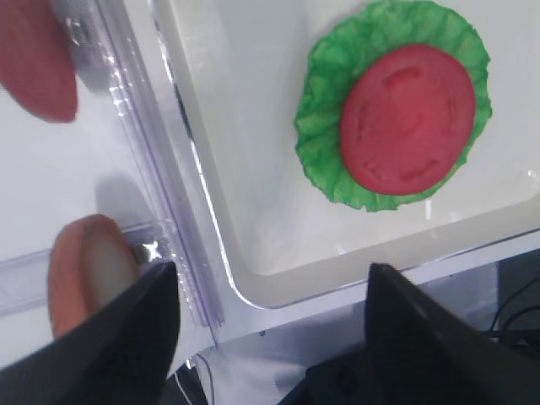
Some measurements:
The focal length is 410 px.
<question>Depth reading at the point at column 248, row 191?</question>
<answer>26.0 centimetres</answer>
<question>Between the point at column 231, row 185 and the point at column 106, row 69, what's the distance?</question>
<answer>9.4 centimetres</answer>
<question>the point at column 46, row 361 further from lens than the point at column 231, row 185</question>
<answer>No</answer>
<question>If you measured from the camera, would the point at column 53, row 310 or the point at column 116, row 63 be closer?</question>
<answer>The point at column 53, row 310</answer>
<question>Depth reading at the point at column 489, row 112?</question>
<answer>24.7 centimetres</answer>
<question>please estimate depth for the point at column 106, row 69</question>
<answer>21.8 centimetres</answer>
